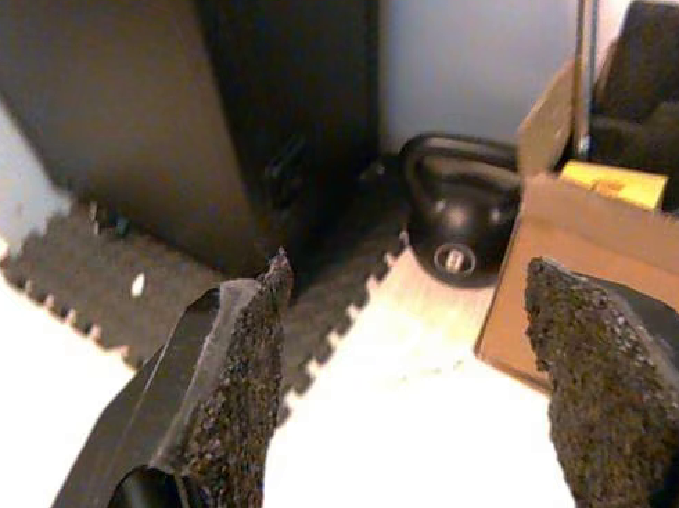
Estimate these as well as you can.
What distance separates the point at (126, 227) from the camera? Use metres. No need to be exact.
0.93m
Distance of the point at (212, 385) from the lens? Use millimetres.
69mm
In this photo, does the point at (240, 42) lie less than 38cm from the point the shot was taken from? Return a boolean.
false
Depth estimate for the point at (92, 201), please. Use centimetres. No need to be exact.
95cm
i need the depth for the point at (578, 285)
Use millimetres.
86mm
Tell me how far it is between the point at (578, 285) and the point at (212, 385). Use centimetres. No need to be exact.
6cm
